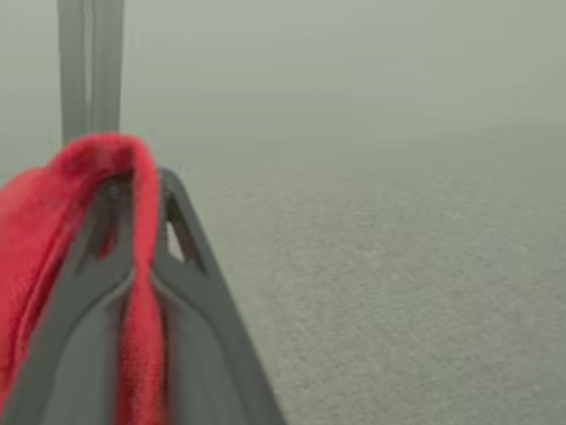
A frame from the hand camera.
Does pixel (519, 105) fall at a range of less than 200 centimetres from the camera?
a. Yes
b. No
a
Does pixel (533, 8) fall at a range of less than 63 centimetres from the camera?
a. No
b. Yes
a
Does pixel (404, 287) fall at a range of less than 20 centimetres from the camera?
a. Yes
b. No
b
